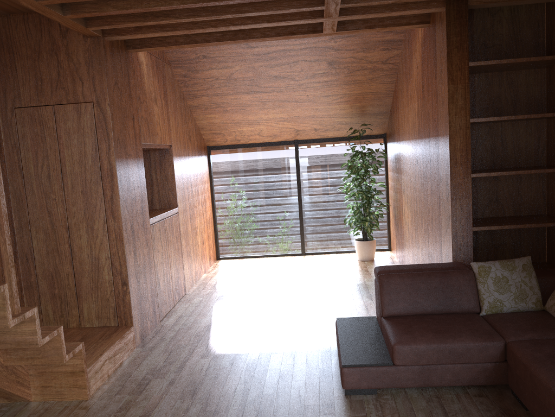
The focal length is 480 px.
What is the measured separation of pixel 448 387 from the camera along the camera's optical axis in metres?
2.75

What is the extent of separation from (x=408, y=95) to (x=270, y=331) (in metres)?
2.59

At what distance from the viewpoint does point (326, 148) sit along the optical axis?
20.9 feet

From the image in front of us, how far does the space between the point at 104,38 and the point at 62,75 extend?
40 cm

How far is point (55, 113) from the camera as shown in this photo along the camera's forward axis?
11.4 feet

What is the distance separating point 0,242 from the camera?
90.1 inches

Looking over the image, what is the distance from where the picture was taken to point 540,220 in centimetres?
350

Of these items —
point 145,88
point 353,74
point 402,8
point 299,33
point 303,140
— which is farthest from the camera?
point 303,140

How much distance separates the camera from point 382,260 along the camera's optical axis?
595 centimetres

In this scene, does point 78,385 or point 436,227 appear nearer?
point 78,385

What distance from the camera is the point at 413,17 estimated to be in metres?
3.67

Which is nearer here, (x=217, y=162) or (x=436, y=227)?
(x=436, y=227)

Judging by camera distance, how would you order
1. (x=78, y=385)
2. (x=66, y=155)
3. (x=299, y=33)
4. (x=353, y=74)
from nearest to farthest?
(x=78, y=385)
(x=66, y=155)
(x=299, y=33)
(x=353, y=74)

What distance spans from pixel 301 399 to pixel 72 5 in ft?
8.77

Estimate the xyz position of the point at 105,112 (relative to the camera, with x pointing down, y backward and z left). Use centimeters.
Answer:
(-71, -345, 129)

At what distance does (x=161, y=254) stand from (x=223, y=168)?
2.36 metres

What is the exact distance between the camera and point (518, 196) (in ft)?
12.3

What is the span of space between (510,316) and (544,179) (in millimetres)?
1366

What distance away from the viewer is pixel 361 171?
591cm

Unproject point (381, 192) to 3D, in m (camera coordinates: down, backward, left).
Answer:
(-0.23, -5.86, -1.17)

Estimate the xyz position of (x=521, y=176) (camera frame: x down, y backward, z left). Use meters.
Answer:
(-0.27, -3.74, -1.84)

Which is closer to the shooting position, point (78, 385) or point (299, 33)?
point (78, 385)

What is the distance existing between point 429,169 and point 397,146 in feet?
5.07
